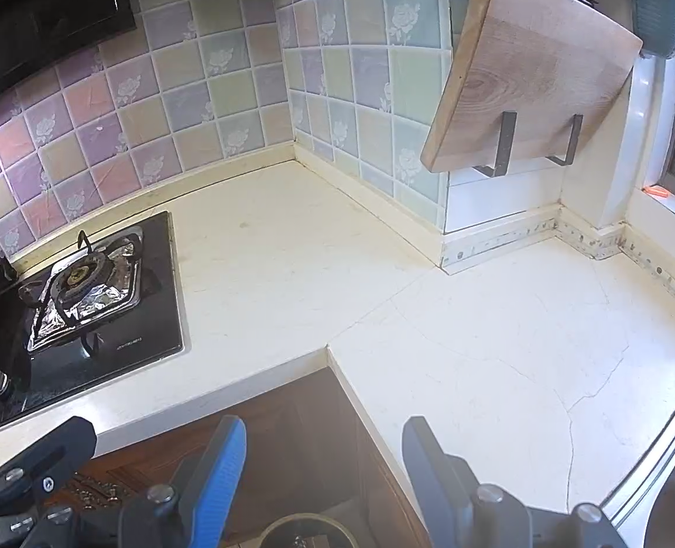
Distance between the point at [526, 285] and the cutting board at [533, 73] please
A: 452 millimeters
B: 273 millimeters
B
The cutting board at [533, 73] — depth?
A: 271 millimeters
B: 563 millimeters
A
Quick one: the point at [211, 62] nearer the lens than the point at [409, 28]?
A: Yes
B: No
B
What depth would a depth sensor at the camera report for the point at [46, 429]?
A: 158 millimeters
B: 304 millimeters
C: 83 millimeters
B
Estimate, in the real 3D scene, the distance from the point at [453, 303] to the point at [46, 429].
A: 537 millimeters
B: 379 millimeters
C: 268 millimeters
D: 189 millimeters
A
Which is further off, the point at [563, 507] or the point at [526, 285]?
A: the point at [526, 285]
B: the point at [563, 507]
A
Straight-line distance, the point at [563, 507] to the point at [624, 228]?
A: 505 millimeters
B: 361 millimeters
A
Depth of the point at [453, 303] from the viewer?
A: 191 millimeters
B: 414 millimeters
B
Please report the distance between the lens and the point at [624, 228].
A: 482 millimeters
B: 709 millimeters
A
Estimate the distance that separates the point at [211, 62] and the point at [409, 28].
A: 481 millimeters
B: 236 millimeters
A
